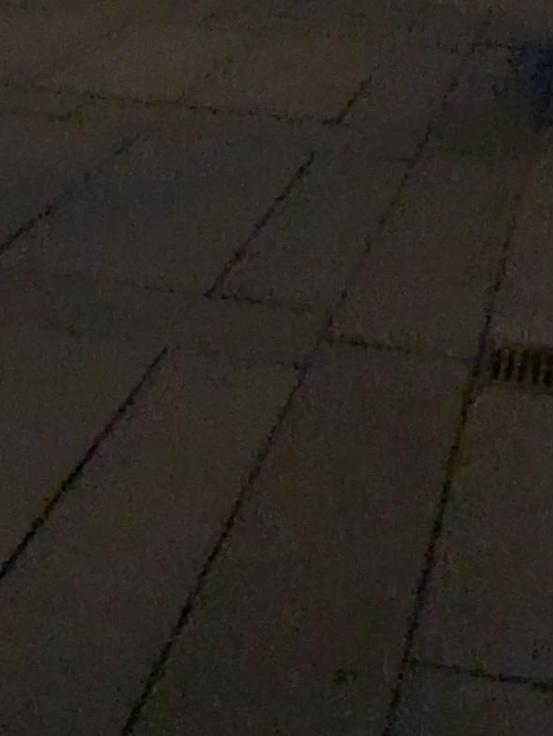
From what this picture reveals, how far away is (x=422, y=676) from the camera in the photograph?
295cm

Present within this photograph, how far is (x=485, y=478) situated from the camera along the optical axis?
3.68 meters

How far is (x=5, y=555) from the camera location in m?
3.23

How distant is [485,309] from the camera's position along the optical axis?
4629mm

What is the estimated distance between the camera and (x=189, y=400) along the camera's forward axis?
395 centimetres

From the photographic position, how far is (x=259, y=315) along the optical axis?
14.7 ft

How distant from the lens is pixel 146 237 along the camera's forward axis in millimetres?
4955

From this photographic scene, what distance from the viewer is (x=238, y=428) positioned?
3.83 metres
